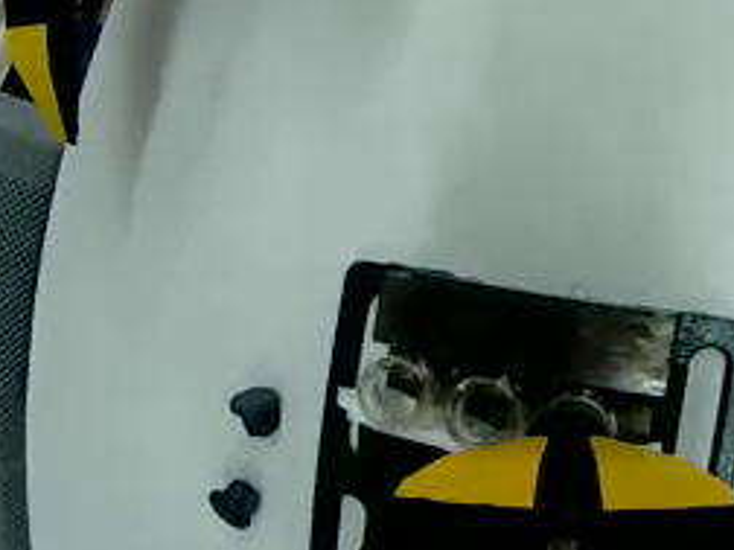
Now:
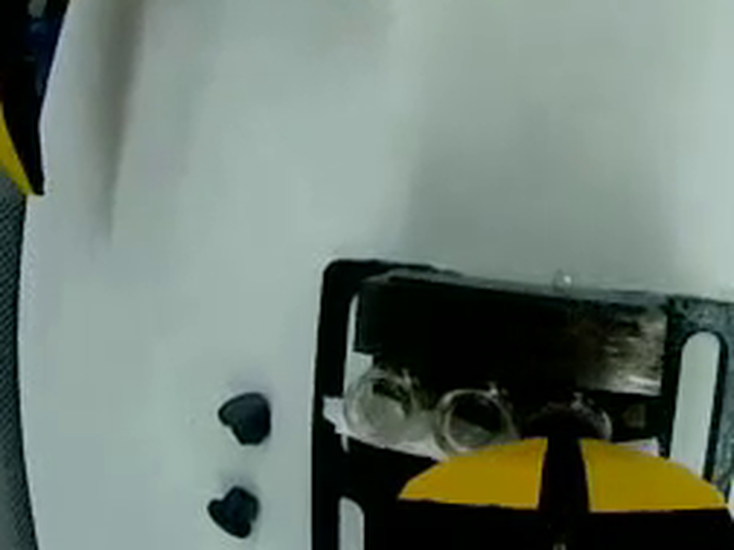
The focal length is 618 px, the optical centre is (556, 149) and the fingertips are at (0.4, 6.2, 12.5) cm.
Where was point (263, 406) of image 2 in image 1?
[273, 400]
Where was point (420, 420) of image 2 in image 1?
[431, 412]
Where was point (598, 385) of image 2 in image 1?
[606, 383]
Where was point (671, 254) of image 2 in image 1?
[682, 270]
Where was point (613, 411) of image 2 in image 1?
[619, 412]
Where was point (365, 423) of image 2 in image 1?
[378, 410]
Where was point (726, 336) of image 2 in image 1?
[732, 351]
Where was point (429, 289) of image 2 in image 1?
[448, 288]
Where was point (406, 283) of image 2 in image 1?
[426, 282]
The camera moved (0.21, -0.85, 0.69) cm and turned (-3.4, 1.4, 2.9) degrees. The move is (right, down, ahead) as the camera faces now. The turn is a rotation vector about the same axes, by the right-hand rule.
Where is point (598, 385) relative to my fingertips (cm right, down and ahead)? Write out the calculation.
In image 1: (606, 383)
Lens distortion: small
With the camera's turn undone = (606, 383) rotated by (3.4, -1.4, -2.9) degrees = (601, 339)
Disparity in y = 339 - 385 = -46 px
Pixels from centre = 339 - 149 = 190 px
Depth = (focal length * move down - pixels from centre * move ahead) / disparity = (618 * (-0.85) - 190 * 0.69) / (-46) = (-525.3 - 131.1) / (-46) = -656.4 / (-46) = 14.3 cm
Right of the camera ≈ 1.0 cm
Down from the camera ≈ 5.8 cm
Offset = (right, down, depth) - fingertips = (1.0, 5.8, 14.3) - (0.4, 6.2, 12.5) = (0.6, -0.4, 1.8) cm
Would closing now pinch that exact spot? no
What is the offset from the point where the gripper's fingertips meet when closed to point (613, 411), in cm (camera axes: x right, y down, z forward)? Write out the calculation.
In image 1: (619, 412)
Lens distortion: noticeable, but triangulation still works here
With the camera's turn undone = (619, 412) rotated by (3.4, -1.4, -2.9) degrees = (614, 366)
Disparity in y = 366 - 411 = -45 px
Pixels from centre = 366 - 149 = 217 px
Depth = (focal length * move down - pixels from centre * move ahead) / disparity = (618 * (-0.85) - 217 * 0.69) / (-45) = (-525.3 - 149.73) / (-45) = -675.03 / (-45) = 15.0 cm
Right of the camera ≈ 1.5 cm
Down from the camera ≈ 6.8 cm
Offset = (right, down, depth) - fingertips = (1.5, 6.8, 15.0) - (0.4, 6.2, 12.5) = (1.1, 0.6, 2.5) cm
Would closing now pinch that exact spot? no
